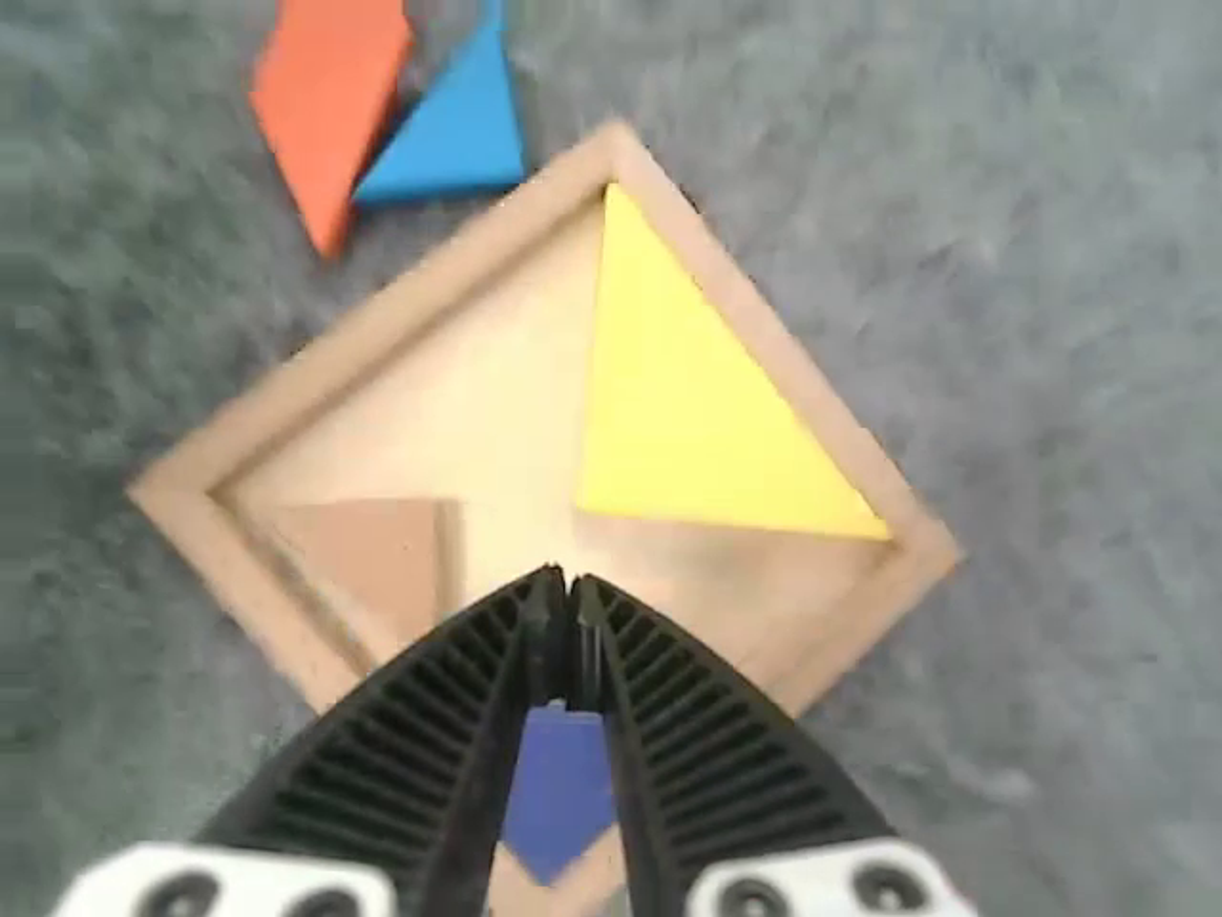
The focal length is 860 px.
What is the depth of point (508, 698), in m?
0.105
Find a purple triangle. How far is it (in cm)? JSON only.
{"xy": [554, 795], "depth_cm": 18.2}
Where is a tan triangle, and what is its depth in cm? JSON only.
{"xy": [373, 543], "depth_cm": 18.3}
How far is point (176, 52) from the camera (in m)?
0.183
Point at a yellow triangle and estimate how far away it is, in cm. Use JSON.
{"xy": [686, 402], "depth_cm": 18.9}
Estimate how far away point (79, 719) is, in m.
0.174
